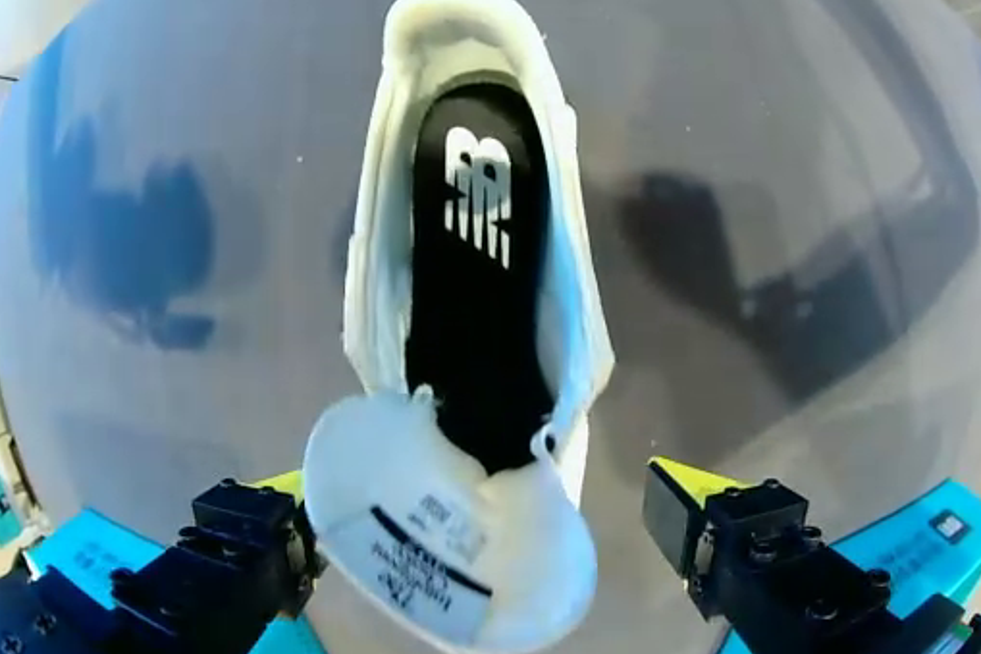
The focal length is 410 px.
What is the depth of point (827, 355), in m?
0.218
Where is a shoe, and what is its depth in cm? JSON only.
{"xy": [473, 118], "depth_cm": 15.9}
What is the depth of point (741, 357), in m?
0.220
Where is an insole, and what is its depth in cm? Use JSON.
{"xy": [480, 176], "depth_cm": 16.7}
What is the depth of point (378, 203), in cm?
13.1
